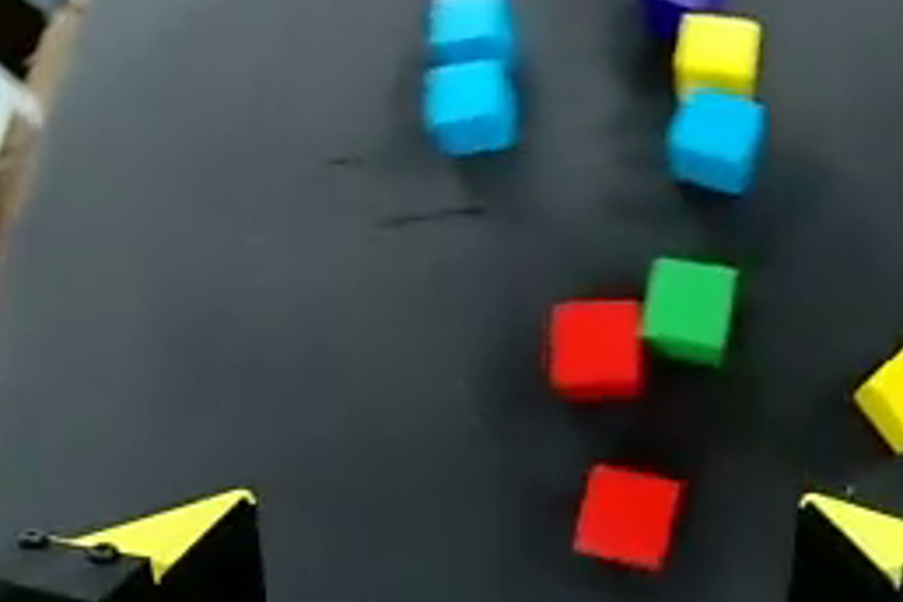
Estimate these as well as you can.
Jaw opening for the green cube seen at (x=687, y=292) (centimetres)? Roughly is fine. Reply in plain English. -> The estimated width of the green cube seen at (x=687, y=292) is 3 cm.
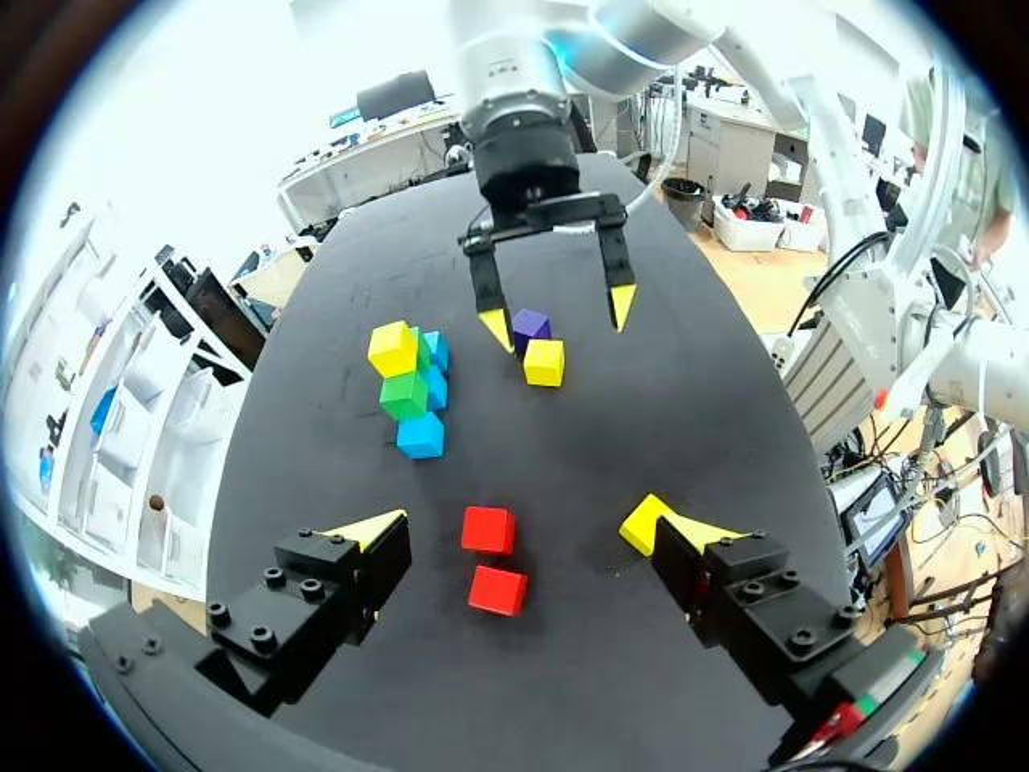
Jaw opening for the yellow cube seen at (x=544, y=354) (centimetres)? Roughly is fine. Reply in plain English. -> The estimated width of the yellow cube seen at (x=544, y=354) is 3 cm.
